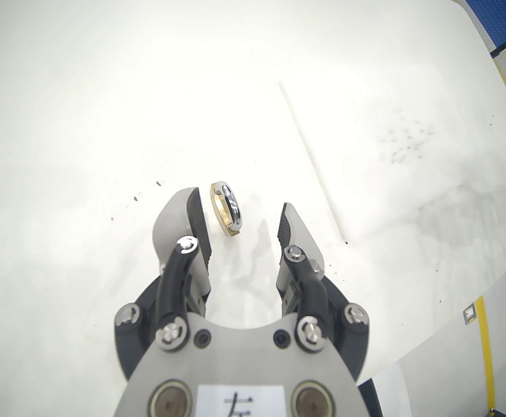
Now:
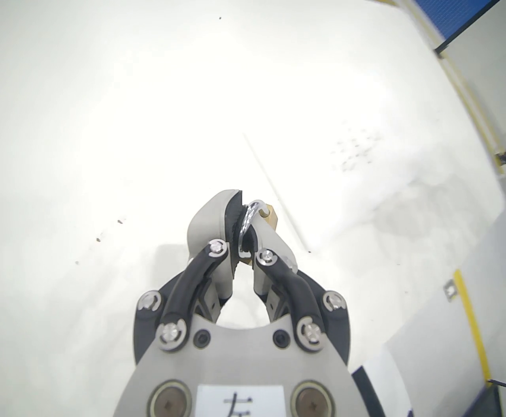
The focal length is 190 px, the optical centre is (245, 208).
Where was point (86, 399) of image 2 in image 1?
[104, 359]
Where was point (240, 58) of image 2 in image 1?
[294, 31]
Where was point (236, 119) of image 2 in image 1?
[284, 94]
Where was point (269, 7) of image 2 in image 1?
out of view
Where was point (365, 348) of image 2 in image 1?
[389, 352]
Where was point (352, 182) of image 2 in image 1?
[400, 175]
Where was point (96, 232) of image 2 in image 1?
[134, 192]
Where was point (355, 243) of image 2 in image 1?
[395, 241]
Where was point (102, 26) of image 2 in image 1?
out of view
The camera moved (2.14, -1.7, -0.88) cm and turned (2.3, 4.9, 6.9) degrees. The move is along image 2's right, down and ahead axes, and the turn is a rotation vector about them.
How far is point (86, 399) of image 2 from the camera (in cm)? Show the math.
In image 1: (104, 359)
Lens distortion: too large to triangulate
Depth ~ 14.1 cm
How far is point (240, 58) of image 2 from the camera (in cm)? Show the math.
In image 1: (294, 31)
Lens distortion: too large to triangulate
Depth ~ 24.8 cm
